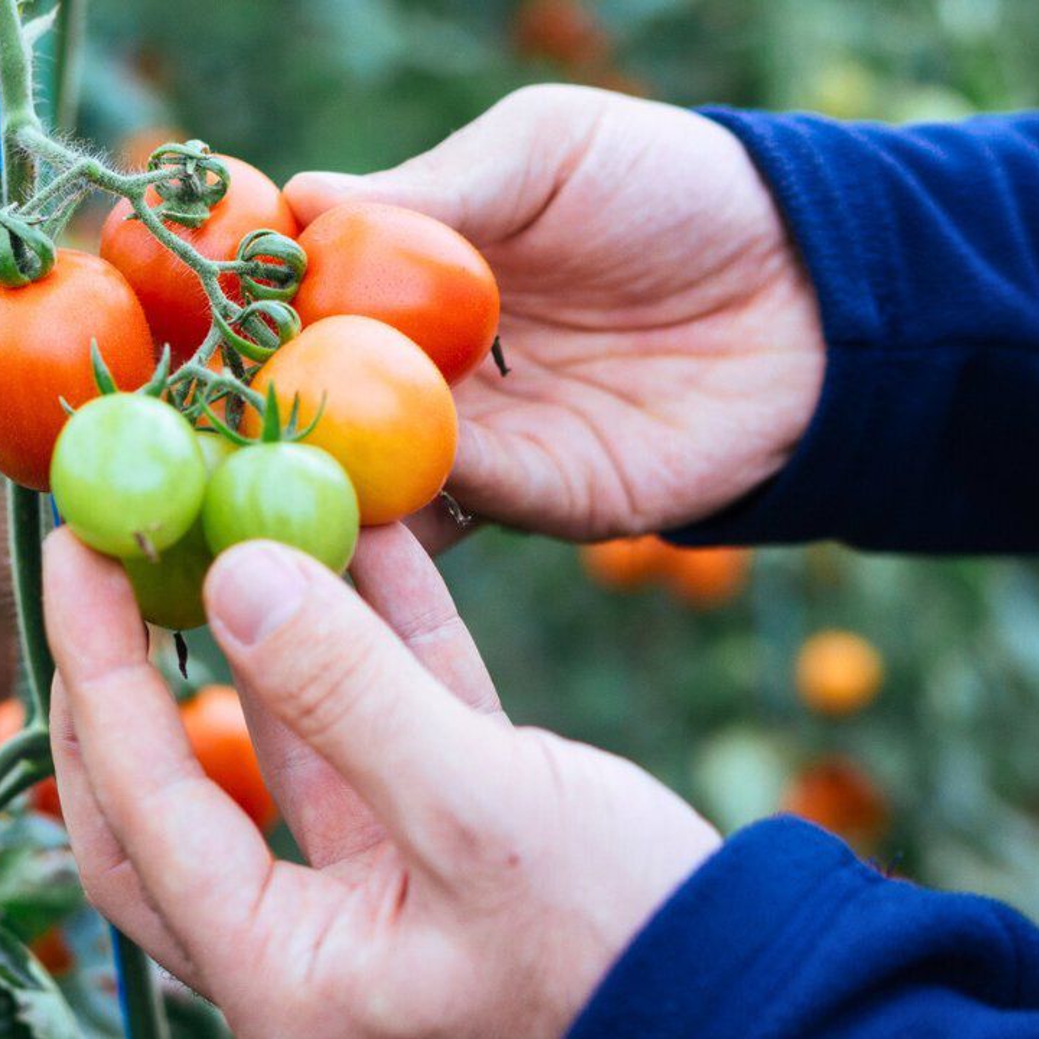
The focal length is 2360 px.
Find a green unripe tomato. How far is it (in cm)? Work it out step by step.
Pixel: (127, 475)
Edge pixels: (111, 393), (143, 554)
Span in the image = √((143 - 111)² + (554 - 393)²) = 164 px
Real span ≈ 3.3 cm
Depth = focal length × real span / span in the image = 2360 × 3.3 / 164 = 47.5 cm
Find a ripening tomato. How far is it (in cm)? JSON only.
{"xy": [41, 357], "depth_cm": 50.6}
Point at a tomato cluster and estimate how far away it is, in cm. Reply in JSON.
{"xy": [238, 381], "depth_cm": 50.2}
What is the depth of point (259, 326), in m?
0.53
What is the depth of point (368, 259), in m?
0.55
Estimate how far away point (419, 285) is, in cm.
54.7
